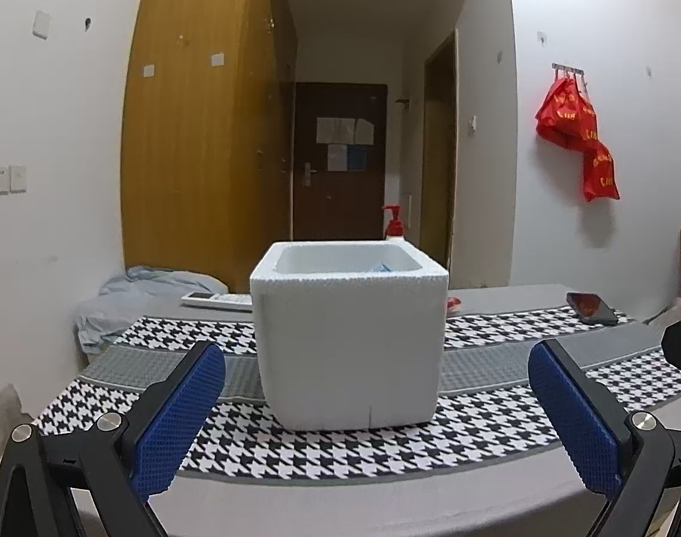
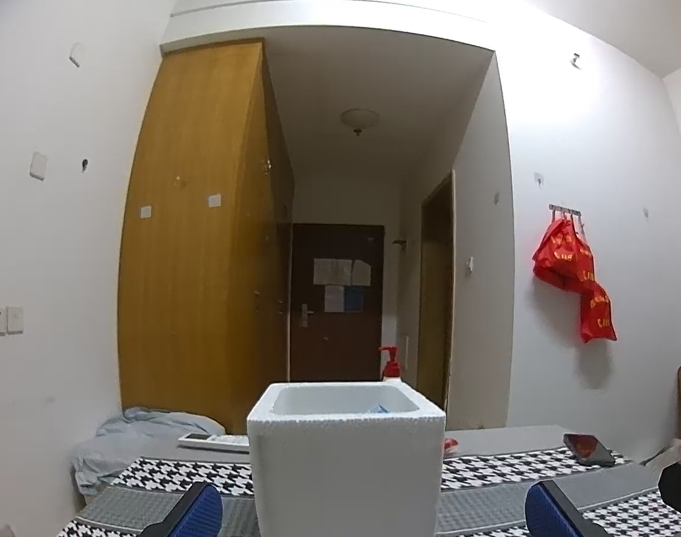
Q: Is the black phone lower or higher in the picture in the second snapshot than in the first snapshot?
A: lower
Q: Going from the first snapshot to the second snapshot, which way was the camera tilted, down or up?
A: up
